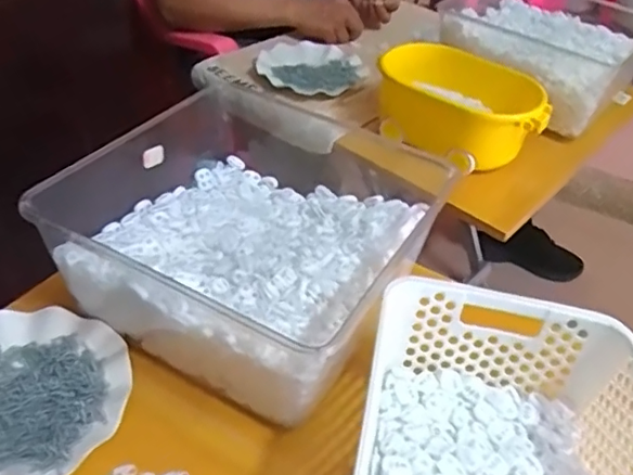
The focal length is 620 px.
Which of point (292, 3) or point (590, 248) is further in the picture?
point (590, 248)

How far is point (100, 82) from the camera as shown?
946 millimetres

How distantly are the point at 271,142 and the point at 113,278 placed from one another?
0.353m

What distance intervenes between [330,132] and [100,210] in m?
0.412

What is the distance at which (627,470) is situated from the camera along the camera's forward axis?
0.457m

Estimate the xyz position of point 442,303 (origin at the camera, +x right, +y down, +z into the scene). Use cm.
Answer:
(10.8, 5.6, 53.4)

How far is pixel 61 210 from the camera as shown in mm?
559

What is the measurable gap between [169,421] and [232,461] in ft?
0.214

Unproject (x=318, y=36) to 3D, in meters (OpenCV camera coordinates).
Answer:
(0.003, -0.377, 1.169)

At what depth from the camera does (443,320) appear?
54.6cm

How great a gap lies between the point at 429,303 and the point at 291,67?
2.120ft

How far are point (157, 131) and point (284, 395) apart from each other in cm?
31.2

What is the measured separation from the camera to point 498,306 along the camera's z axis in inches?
21.01

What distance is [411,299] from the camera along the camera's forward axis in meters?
0.535

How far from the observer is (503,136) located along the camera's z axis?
32.32 inches

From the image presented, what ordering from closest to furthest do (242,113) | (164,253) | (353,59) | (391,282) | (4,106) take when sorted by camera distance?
(391,282) < (164,253) < (4,106) < (242,113) < (353,59)

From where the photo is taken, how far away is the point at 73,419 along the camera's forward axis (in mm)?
505

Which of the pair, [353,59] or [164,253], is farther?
[353,59]

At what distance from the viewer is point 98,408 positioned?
1.689 feet

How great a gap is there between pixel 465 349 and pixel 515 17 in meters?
0.792

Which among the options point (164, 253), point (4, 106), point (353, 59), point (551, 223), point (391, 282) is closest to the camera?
point (391, 282)

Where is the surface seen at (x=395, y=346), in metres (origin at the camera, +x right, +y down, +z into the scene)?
(0.072, 0.100, 0.569)
